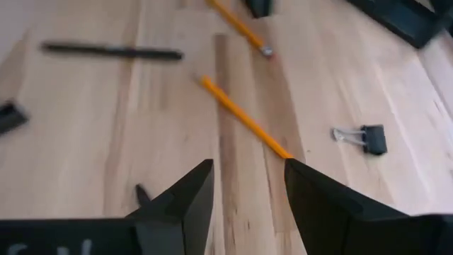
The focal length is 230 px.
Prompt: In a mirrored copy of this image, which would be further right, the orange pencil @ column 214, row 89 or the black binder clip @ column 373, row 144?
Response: the orange pencil

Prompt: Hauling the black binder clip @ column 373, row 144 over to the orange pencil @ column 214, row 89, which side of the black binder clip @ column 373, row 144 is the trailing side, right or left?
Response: right

